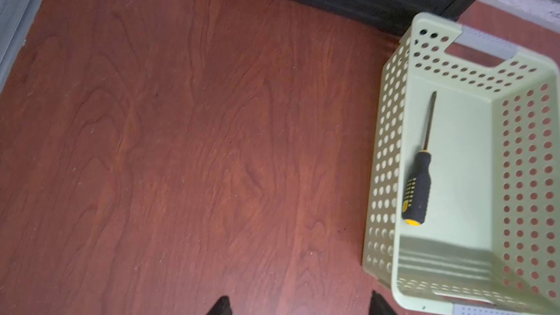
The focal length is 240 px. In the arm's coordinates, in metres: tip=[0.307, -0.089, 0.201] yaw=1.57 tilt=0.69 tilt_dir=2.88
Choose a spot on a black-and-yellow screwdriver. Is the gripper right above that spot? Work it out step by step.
Black-and-yellow screwdriver: pixel (418, 186)
Spot straight below the gripper: (270, 244)
Gap right in the picture ~ 0.185 m
Gap up in the picture ~ 0.065 m
Picture right, in the arm's axes = (cos(yaw), sin(yaw)) = (cos(1.57), sin(1.57)) = (0.001, 1.000)
Picture up, in the arm's axes = (-sin(yaw), cos(yaw)) = (-1.000, 0.001)
Move = gap right * picture right + gap up * picture up = 0.185 * (0.001, 1.000) + 0.065 * (-1.000, 0.001) = (-0.065, 0.185) m
Target = tip + move = (0.307, -0.089) + (-0.065, 0.185) = (0.242, 0.096) m
Distance to move = sqrt((-0.065)**2 + 0.185**2) = 0.196 m
Lined up (within 0.02 m)? 0.196 >= 0.02, so no
